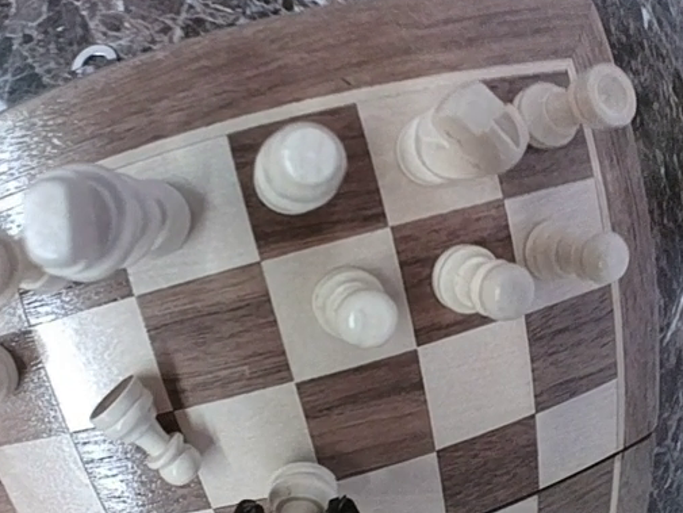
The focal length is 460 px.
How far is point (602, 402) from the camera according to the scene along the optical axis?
0.398ft

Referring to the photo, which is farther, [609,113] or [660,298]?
[660,298]

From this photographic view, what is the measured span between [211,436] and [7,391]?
0.178ft

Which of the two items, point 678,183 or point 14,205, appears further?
point 678,183

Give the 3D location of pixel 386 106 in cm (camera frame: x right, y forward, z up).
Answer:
(1.1, 10.5, 3.5)

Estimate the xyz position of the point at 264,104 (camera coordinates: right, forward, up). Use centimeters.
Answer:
(-1.7, 10.1, 3.5)

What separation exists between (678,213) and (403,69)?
0.129 metres

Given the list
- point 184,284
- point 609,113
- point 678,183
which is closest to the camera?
point 609,113

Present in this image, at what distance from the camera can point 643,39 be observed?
0.468ft

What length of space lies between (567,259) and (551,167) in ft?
0.091

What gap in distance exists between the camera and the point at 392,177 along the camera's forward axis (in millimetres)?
107

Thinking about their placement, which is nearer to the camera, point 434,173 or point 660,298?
point 434,173

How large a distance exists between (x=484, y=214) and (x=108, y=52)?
4.47 inches

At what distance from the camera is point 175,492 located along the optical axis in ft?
0.342

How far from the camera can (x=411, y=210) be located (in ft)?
0.354

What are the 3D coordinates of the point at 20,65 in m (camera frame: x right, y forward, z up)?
(-0.097, 0.111, 0.061)

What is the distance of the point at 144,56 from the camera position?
3.76 inches

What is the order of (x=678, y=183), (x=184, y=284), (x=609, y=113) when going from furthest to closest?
(x=678, y=183), (x=184, y=284), (x=609, y=113)

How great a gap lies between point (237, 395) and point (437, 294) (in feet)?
0.175

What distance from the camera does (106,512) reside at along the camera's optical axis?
0.334 feet

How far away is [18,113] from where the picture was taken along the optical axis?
0.091 m

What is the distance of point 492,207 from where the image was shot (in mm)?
111

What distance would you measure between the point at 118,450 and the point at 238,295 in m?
0.052
